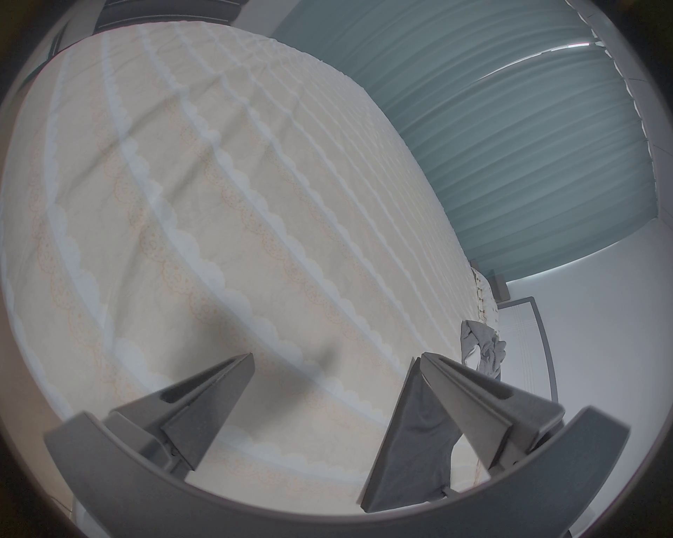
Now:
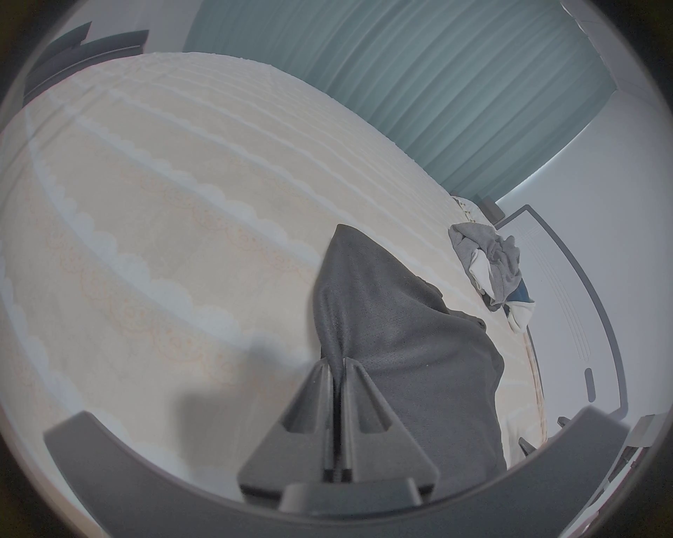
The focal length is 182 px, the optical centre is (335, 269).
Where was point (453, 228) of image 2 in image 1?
[466, 322]
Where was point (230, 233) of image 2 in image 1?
[383, 366]
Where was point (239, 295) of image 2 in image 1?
[384, 400]
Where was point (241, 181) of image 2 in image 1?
[385, 321]
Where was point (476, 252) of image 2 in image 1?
[475, 347]
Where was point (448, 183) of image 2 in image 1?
[473, 252]
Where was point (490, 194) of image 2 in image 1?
[504, 273]
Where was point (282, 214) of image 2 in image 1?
[398, 346]
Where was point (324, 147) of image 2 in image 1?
[414, 258]
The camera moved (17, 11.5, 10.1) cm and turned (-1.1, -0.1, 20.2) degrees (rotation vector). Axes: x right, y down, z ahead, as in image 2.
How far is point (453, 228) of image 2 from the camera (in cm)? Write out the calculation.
Match in image 1: (466, 322)
Lens distortion: too large to triangulate
Estimated depth: about 43.2 cm
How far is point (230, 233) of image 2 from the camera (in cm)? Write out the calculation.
Match in image 1: (383, 366)
Lens distortion: too large to triangulate
Estimated depth: about 11.1 cm
